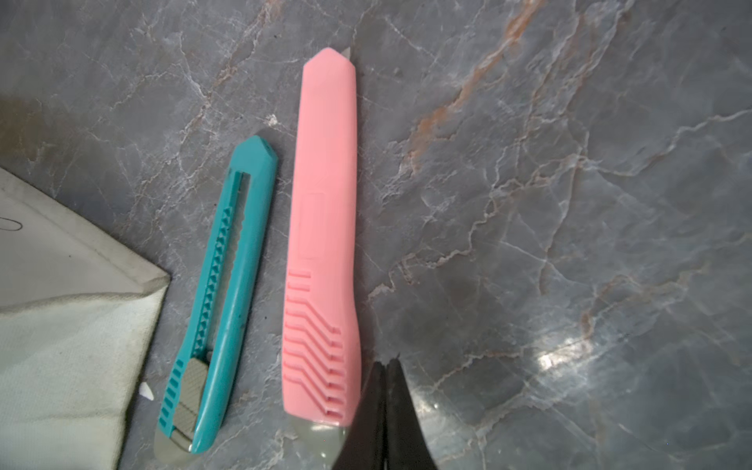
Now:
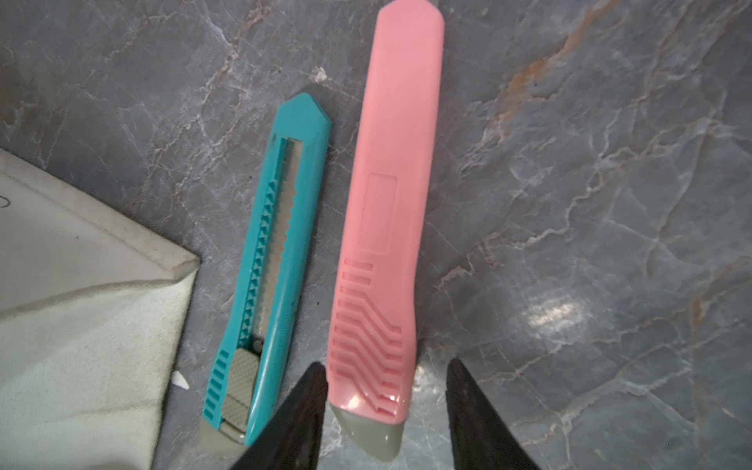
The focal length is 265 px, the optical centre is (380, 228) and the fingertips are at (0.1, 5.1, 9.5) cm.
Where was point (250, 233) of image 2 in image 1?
[207, 252]
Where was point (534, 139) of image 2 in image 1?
[440, 172]
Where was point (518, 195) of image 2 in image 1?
[429, 220]
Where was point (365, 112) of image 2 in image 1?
[298, 146]
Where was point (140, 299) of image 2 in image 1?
[113, 310]
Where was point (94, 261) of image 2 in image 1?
[80, 276]
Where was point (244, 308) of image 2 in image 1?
[199, 320]
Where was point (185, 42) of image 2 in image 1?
[171, 95]
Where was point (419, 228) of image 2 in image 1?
[350, 243]
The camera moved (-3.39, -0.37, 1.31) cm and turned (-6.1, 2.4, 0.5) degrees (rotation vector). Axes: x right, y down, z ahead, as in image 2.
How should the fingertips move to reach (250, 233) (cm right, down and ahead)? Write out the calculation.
Same point in image 1: (207, 252)
Lens distortion: small
Without the rotation = (207, 252) rotated by (6.1, -2.4, -0.5) degrees = (192, 226)
Parallax in x = 192 - 250 = -58 px
Pixels from centre = 192 - 380 = -188 px
Depth = (focal length * move right - pixels from centre * move ahead) / parallax = (265 * (-3.39) - (-188) * 1.31) / (-58) = (-898.35 - (-246.28)) / (-58) = -652.07 / (-58) = 11.2 cm
Right of the camera = (x - centre x) * depth / focal length = (250 - 380) * 11.2 / 265 = -5.5 cm
Down from the camera = (y - centre y) * depth / focal length = (233 - 228) * 11.2 / 265 = 0.2 cm
From the fingertips = (right, down, depth) - fingertips = (-5.5, 0.2, 11.2) - (0.1, 5.1, 9.5) = (-5.6, -4.9, 1.7) cm
Between the fingers? no
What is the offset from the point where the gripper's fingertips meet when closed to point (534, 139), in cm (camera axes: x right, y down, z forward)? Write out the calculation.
Same point in image 1: (440, 172)
Lens distortion: small
Without the rotation = (440, 172) rotated by (6.1, -2.4, -0.5) degrees = (429, 142)
Parallax in x = 429 - 534 = -105 px
Pixels from centre = 429 - 380 = 49 px
Depth = (focal length * move right - pixels from centre * move ahead) / parallax = (265 * (-3.39) - 49 * 1.31) / (-105) = (-898.35 - 64.19) / (-105) = -962.54 / (-105) = 9.2 cm
Right of the camera: about 5.3 cm
Down from the camera: about -2.9 cm
From the fingertips = (right, down, depth) - fingertips = (5.3, -2.9, 9.2) - (0.1, 5.1, 9.5) = (5.2, -8.0, -0.3) cm
Between the fingers? no
